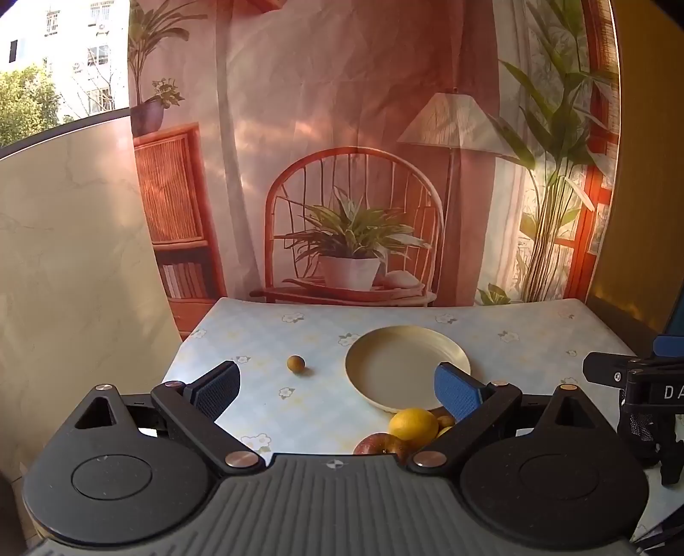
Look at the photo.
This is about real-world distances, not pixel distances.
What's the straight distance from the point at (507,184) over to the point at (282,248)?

About 21.6 inches apart.

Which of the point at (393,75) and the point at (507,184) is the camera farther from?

the point at (507,184)

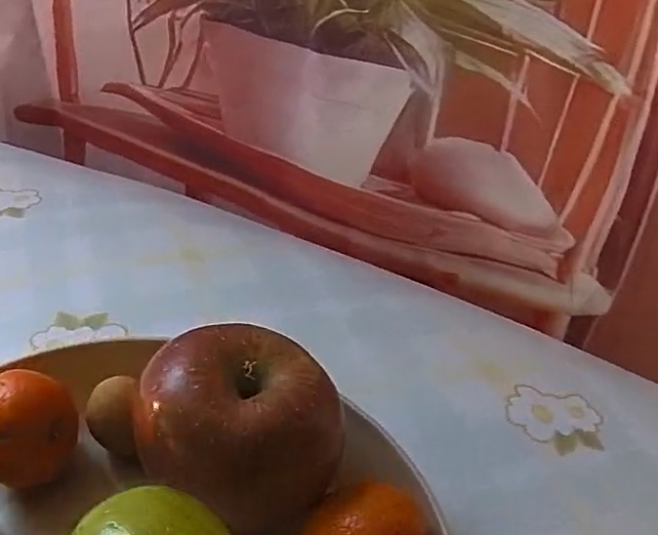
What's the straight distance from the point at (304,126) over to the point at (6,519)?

About 12.3 inches apart.

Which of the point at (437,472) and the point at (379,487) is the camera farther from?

the point at (437,472)

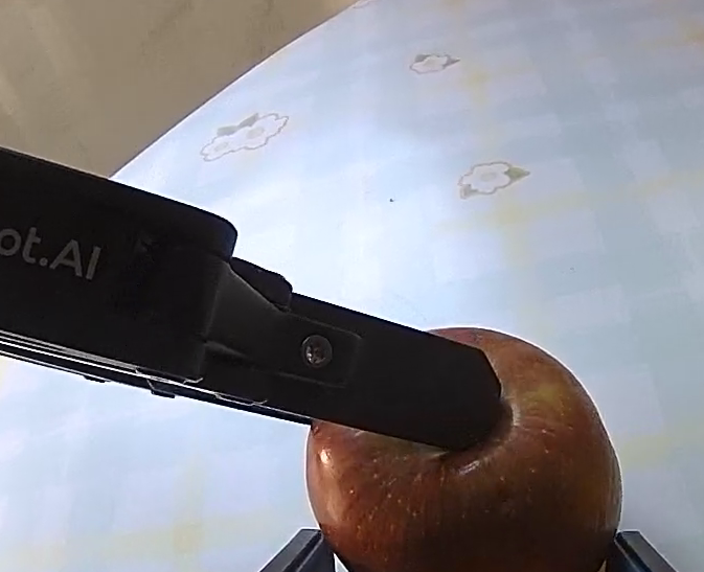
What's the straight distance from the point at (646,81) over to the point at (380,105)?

About 4.9 inches apart.

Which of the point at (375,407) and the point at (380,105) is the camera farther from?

the point at (380,105)

